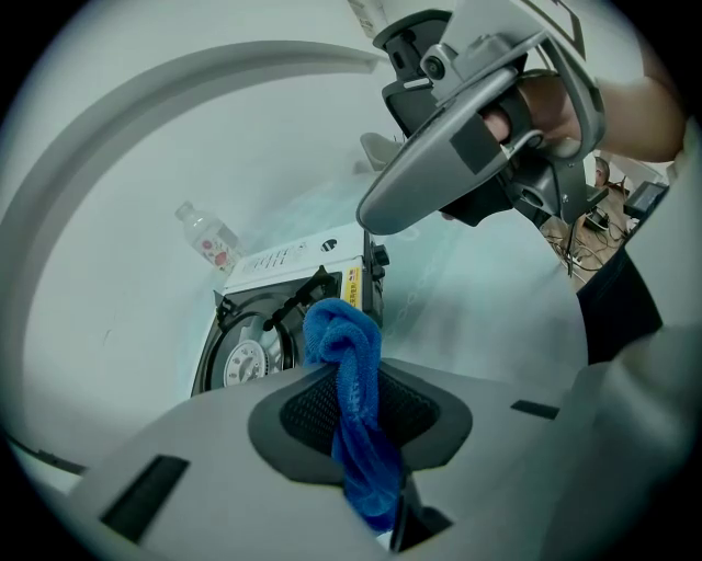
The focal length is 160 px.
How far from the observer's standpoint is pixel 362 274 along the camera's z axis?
163 mm

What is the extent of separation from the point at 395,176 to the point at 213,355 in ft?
0.872

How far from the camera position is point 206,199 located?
1.600 feet

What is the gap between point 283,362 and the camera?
0.129m

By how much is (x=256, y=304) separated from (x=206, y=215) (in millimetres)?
247

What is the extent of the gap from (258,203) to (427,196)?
2.704ft

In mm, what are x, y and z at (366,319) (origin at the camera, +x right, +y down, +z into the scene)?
(10, 26, 107)

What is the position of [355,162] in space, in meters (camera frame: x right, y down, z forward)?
(0.033, -0.926, 1.141)

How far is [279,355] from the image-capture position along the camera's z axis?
0.456 ft

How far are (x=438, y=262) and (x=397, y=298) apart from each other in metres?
0.086

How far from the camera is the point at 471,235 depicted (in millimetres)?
238

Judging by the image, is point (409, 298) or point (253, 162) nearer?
point (409, 298)

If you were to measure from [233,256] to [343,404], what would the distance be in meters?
0.356

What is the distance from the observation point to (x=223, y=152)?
0.473m

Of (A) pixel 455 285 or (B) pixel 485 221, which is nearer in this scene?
(A) pixel 455 285

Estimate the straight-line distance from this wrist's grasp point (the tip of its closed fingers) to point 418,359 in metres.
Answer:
0.097

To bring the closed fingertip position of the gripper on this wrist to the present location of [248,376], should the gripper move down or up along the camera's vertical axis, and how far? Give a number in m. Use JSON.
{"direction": "down", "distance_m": 0.048}

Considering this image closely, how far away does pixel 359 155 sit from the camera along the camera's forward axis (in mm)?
1152

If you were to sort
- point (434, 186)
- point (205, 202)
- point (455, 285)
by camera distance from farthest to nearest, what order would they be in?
point (205, 202) > point (455, 285) > point (434, 186)

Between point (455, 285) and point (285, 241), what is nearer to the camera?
point (455, 285)

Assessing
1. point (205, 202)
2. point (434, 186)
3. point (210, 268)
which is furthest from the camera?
point (210, 268)

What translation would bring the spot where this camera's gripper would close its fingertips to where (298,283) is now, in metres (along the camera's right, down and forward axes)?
(-0.069, -0.050, 0.076)

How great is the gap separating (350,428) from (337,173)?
125.8 cm

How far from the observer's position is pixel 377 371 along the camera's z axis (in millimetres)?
95

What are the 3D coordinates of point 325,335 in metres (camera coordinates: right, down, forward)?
(-0.017, 0.036, 0.102)

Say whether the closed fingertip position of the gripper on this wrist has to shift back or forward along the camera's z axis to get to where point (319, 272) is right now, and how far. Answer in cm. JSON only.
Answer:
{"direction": "forward", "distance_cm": 4.6}

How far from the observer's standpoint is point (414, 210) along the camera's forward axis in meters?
0.075
